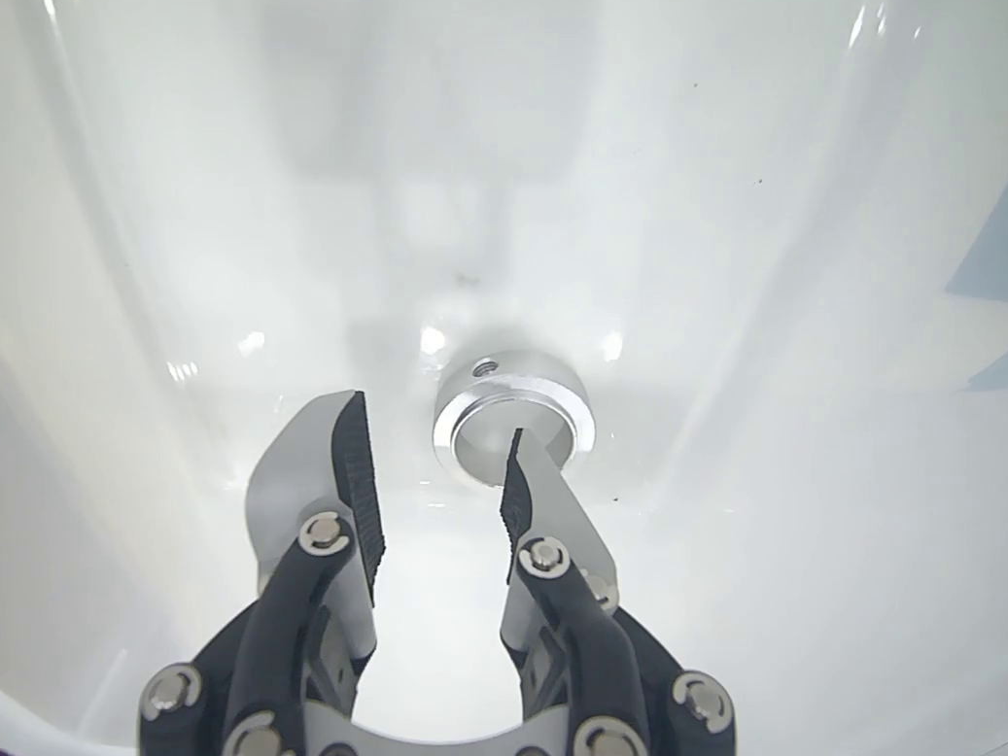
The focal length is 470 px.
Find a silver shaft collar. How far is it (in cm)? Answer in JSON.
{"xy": [528, 391], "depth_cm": 13.2}
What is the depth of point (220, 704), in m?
0.071
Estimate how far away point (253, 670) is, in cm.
6.8
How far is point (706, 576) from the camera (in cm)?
20.2
